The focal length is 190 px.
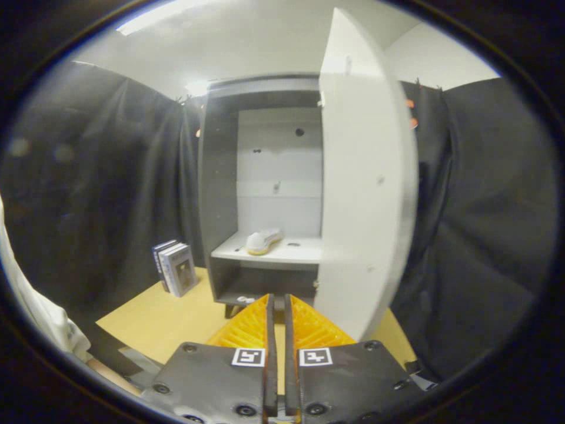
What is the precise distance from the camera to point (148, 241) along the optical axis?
826 mm

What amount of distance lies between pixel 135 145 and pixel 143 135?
0.09 metres

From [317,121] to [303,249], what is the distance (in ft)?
1.92

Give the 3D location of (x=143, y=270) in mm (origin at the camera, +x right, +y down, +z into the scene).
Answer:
(-716, 337, 763)

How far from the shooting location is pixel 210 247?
554 mm

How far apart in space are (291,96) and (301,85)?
0.09 metres

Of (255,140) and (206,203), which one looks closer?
(206,203)

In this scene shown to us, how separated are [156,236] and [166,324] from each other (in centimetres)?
55.9

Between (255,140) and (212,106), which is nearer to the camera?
(212,106)

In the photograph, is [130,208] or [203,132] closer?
[203,132]

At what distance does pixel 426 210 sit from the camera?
0.81 m

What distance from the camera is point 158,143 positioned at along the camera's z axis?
0.84 metres

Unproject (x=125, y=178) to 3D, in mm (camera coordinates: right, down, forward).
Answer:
(-739, -190, 672)

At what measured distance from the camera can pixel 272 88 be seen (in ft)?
1.47

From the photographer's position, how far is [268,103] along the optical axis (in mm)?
611

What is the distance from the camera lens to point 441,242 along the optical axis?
77.7cm

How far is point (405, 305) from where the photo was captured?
95.5 centimetres

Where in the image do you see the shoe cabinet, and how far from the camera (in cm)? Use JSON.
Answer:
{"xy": [221, 194], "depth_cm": 63.7}
